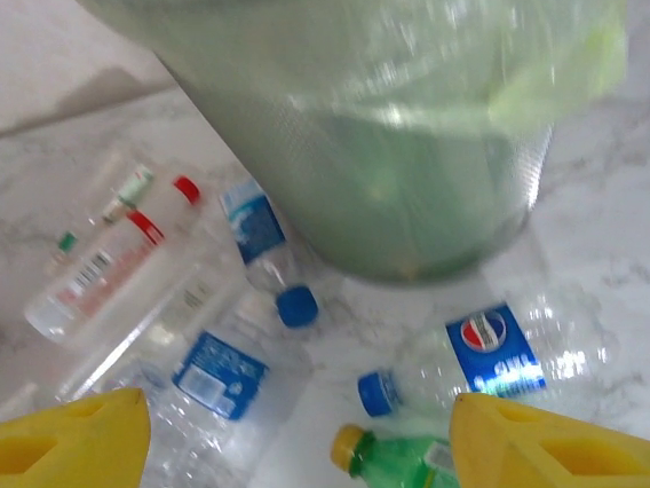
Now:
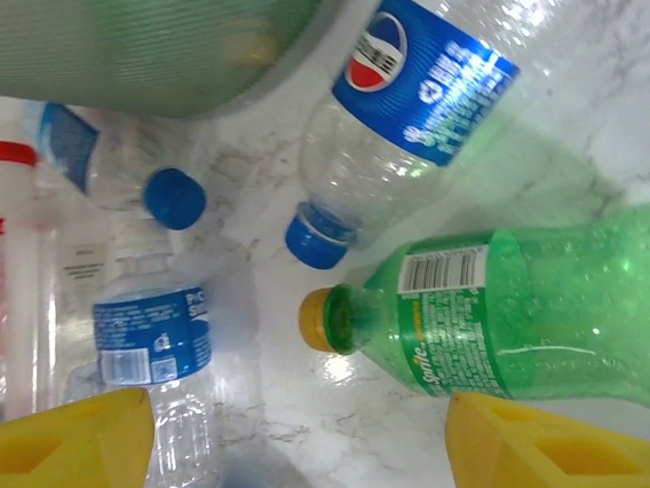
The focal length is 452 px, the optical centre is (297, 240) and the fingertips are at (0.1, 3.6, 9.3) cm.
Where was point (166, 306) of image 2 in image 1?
[252, 367]
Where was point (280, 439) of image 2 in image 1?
out of view
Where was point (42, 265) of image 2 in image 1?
[173, 279]
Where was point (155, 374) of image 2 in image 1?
[219, 404]
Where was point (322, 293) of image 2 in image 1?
[359, 429]
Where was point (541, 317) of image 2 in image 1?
out of view
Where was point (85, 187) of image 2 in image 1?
[249, 261]
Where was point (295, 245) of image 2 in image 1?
[364, 390]
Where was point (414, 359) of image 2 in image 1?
out of view
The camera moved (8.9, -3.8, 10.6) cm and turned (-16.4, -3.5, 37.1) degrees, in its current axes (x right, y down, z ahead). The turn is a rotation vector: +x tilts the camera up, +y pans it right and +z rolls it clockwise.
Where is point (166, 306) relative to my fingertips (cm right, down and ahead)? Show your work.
In image 1: (252, 367)
Lens distortion: small
Without the rotation = (252, 367) rotated by (16.4, 3.5, -37.1) degrees = (322, 236)
Disparity in x = 322 - 166 = 156 px
Pixels from centre = 322 - 297 = 25 px
Depth = (focal length * move right - pixels from centre * move ahead) / disparity = (452 * 8.9 - 25 * 10.6) / 156 = (4022.8 - 265) / 156 = 3757.8 / 156 = 24.1 cm
Right of the camera = (x - centre x) * depth / focal length = (166 - 297) * 24.1 / 452 = -7.0 cm
Down from the camera = (y - centre y) * depth / focal length = (306 - 240) * 24.1 / 452 = 3.5 cm
From the fingertips = (right, down, depth) - fingertips = (-7.0, 3.5, 24.1) - (0.1, 3.6, 9.3) = (-7.1, -0.1, 14.8) cm
If I closed now, would that point be between the fingertips? no
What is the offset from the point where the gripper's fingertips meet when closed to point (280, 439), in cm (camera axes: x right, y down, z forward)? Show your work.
In image 1: out of view, so can't triangulate
Depth by eye: about 26.0 cm
Right of the camera = (x - centre x) * depth / focal length = (280 - 297) * 26.0 / 452 = -1.0 cm
Down from the camera = (y - centre y) * depth / focal length = (439 - 240) * 26.0 / 452 = 11.4 cm
From the fingertips = (right, down, depth) - fingertips = (-1.0, 11.4, 26.0) - (0.1, 3.6, 9.3) = (-1.1, 7.8, 16.7) cm
If I closed now, would that point be between the fingertips? no
